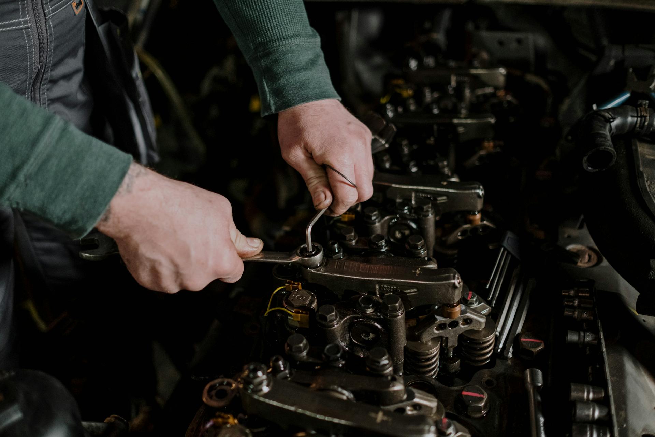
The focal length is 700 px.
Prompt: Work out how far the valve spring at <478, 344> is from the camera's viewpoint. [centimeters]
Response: 61.3cm

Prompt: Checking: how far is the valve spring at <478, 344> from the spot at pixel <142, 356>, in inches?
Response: 17.5in

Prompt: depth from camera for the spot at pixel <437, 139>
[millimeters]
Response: 856mm

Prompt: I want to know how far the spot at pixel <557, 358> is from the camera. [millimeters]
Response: 628mm

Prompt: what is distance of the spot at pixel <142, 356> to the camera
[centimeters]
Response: 86.7cm

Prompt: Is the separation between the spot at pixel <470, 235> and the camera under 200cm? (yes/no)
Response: yes

